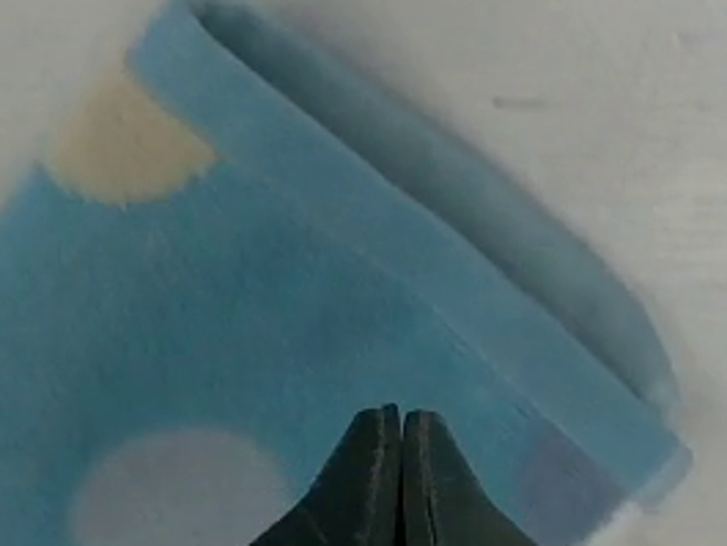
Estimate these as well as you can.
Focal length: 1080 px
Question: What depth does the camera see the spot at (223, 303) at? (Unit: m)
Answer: 0.213 meters

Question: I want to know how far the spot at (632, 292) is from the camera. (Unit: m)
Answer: 0.206 meters

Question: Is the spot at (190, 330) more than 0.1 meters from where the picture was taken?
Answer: yes

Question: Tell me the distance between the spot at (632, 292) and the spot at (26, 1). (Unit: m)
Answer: 0.126 meters

